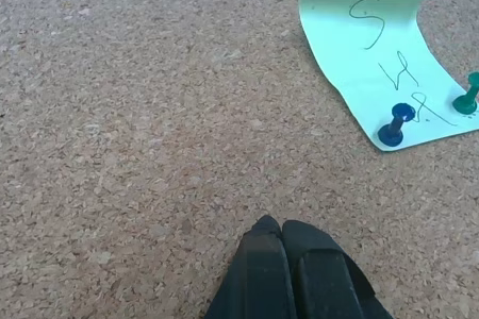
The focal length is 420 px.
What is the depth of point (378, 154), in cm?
12.9
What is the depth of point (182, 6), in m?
0.167
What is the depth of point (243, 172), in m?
0.119
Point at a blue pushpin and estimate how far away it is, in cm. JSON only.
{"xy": [396, 124], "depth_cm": 12.6}
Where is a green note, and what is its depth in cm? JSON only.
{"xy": [385, 64], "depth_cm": 15.6}
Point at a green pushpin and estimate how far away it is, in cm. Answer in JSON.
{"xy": [472, 93], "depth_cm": 13.9}
